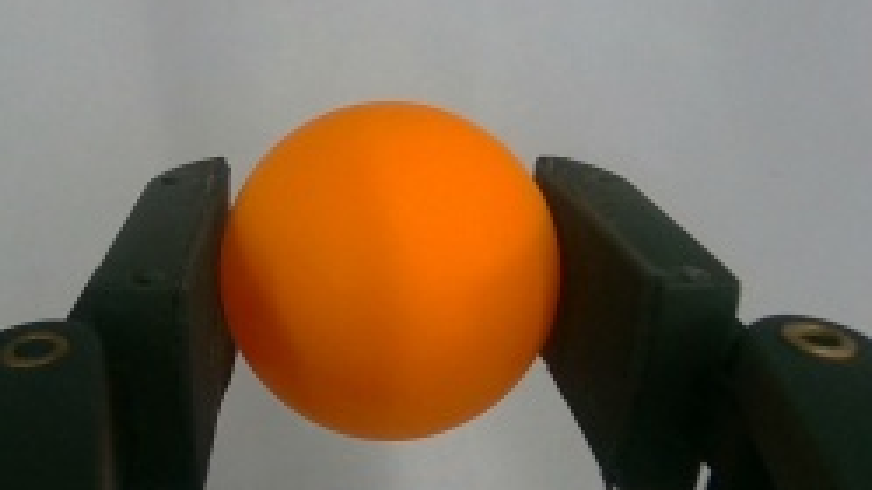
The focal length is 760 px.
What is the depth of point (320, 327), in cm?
8.8
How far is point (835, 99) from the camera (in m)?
0.206
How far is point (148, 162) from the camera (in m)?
0.201
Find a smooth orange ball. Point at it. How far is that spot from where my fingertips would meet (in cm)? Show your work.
Where the fingertips would meet: pixel (388, 282), depth ≈ 11.2 cm
Smooth orange ball: pixel (386, 246), depth ≈ 8.7 cm
Ahead = object depth − fingertip depth = 8.7 − 11.2 = -2.5 cm
Right of the fingertips ≈ -0.2 cm
Down from the fingertips ≈ -0.5 cm
Distance = √(ahead² + right² + down²) = √((-2.5)² + (-0.2)² + (-0.5)²) = 2.6 cm
